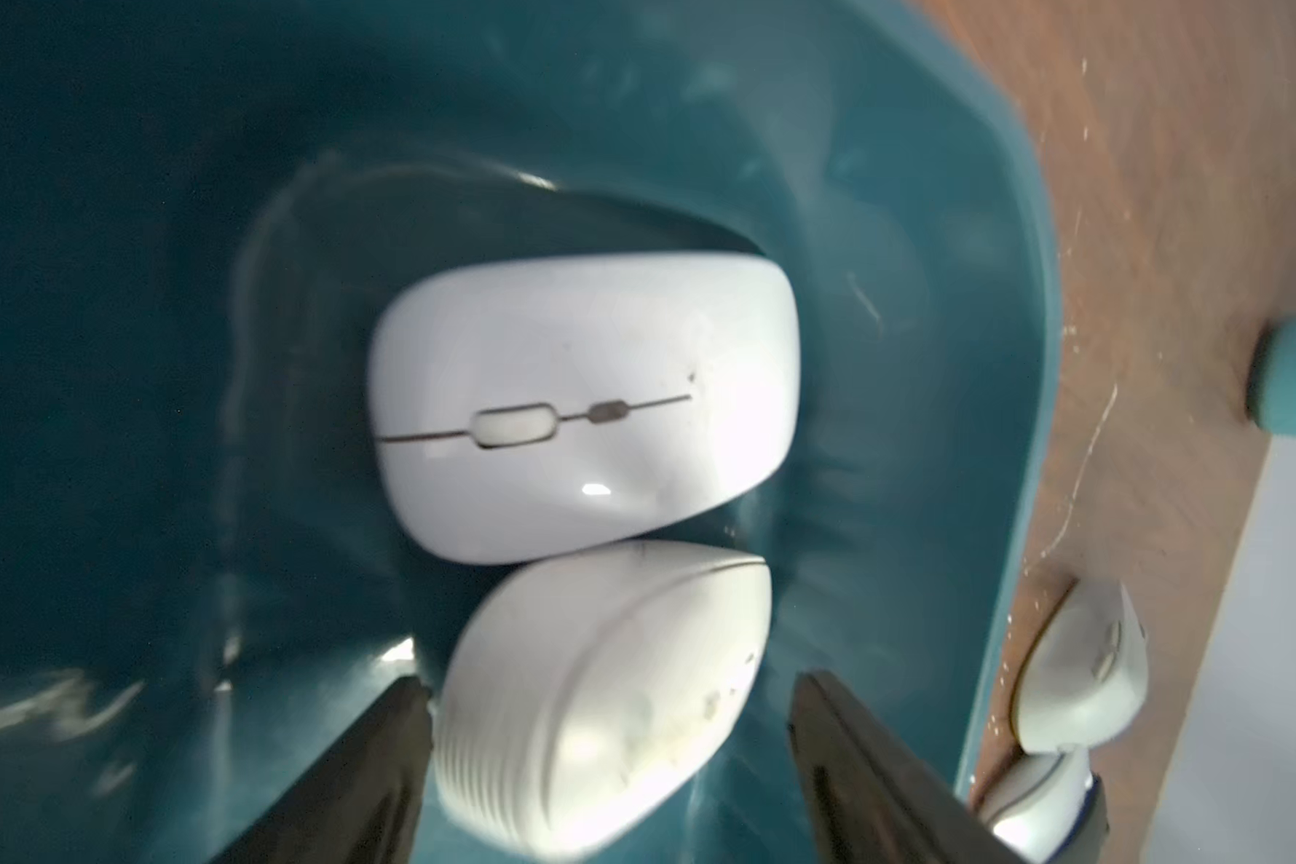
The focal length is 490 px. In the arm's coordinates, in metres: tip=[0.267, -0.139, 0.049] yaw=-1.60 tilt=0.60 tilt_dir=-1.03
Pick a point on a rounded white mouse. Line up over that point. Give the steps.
Rounded white mouse: pixel (601, 693)
Spot straight below the gripper: (601, 698)
Offset right in the picture ~ -0.002 m
Offset up in the picture ~ 0.006 m
Picture right, in the arm's axes = (cos(yaw), sin(yaw)) = (cos(-1.60), sin(-1.60)) = (-0.029, -1.000)
Picture up, in the arm's axes = (-sin(yaw), cos(yaw)) = (1.000, -0.029)
Move = offset right * picture right + offset up * picture up = -0.002 * (-0.029, -1.000) + 0.006 * (1.000, -0.029) = (0.006, 0.002) m
Goal = tip + move = (0.267, -0.139) + (0.006, 0.002) = (0.273, -0.137) m
Distance to move = sqrt(0.006**2 + 0.002**2) = 0.006 m
Lined up to begin with (within 0.02 m)? 0.006 < 0.02, so yes
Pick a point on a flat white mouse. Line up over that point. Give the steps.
Flat white mouse: pixel (579, 407)
Spot straight below the gripper: (601, 698)
Offset right in the picture ~ -0.001 m
Offset up in the picture ~ 0.053 m
Picture right, in the arm's axes = (cos(yaw), sin(yaw)) = (cos(-1.60), sin(-1.60)) = (-0.029, -1.000)
Picture up, in the arm's axes = (-sin(yaw), cos(yaw)) = (1.000, -0.029)
Move = offset right * picture right + offset up * picture up = -0.001 * (-0.029, -1.000) + 0.053 * (1.000, -0.029) = (0.053, -0.001) m
Goal = tip + move = (0.267, -0.139) + (0.053, -0.001) = (0.320, -0.140) m
Distance to move = sqrt(0.053**2 + (-0.001)**2) = 0.053 m
Lined up to begin with (within 0.02 m)? 0.053 >= 0.02, so no
